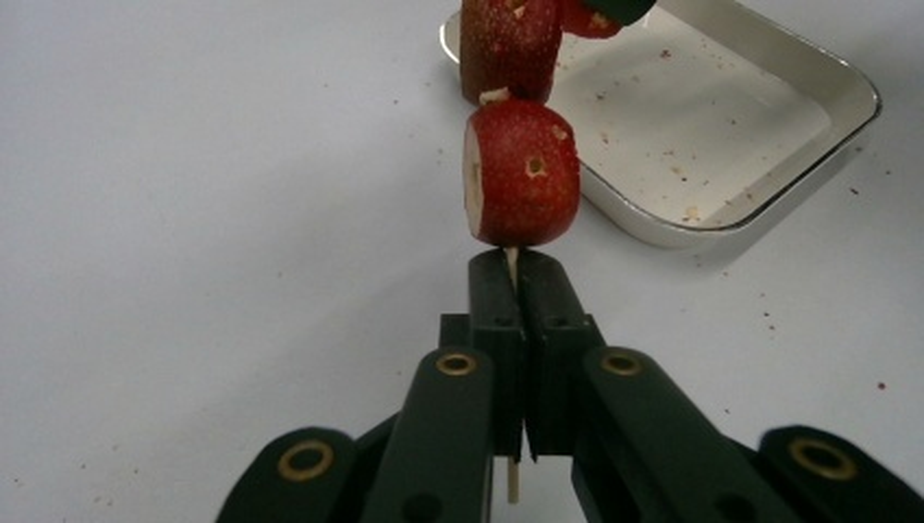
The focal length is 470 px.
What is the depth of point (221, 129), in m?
0.19
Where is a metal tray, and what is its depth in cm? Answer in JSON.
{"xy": [720, 114], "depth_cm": 20.9}
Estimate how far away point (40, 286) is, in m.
0.14
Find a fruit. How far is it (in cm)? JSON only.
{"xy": [521, 164], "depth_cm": 8.6}
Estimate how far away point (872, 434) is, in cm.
13.5
